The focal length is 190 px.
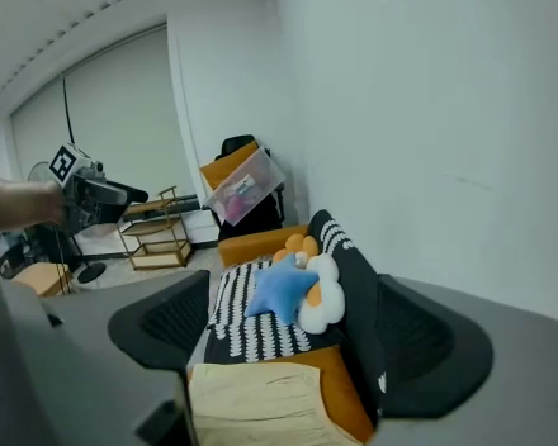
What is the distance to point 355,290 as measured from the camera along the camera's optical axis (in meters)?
0.564

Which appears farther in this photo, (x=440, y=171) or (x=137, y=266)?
(x=137, y=266)

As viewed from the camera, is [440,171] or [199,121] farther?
[199,121]

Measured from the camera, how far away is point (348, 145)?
0.550 metres

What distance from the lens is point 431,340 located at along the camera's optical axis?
0.048m

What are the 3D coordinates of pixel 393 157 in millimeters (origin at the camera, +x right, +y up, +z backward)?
(236, 127, -337)

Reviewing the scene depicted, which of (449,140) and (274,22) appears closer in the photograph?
(449,140)

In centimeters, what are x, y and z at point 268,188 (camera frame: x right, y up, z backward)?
(-7.9, 24.8, -136.2)

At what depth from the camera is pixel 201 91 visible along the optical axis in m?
1.453

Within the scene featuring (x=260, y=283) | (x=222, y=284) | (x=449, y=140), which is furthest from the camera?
(x=222, y=284)

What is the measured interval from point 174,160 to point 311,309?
188.3 cm

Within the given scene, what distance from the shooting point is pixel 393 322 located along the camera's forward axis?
69 millimetres

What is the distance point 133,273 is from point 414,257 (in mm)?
2676

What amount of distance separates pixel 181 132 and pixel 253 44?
1065 millimetres

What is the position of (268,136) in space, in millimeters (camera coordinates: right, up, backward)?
(-105, 770, -1596)

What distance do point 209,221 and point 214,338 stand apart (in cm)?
152.0

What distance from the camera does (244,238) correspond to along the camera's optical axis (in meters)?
1.144

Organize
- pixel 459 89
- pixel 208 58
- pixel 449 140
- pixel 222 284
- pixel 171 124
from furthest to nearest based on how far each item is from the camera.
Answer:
pixel 171 124, pixel 208 58, pixel 222 284, pixel 449 140, pixel 459 89

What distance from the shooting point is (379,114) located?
339 millimetres

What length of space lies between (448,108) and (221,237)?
4.747ft

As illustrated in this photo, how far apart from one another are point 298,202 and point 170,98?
1.661 meters

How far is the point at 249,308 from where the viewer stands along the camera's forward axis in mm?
788

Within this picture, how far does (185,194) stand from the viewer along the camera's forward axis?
1953 millimetres
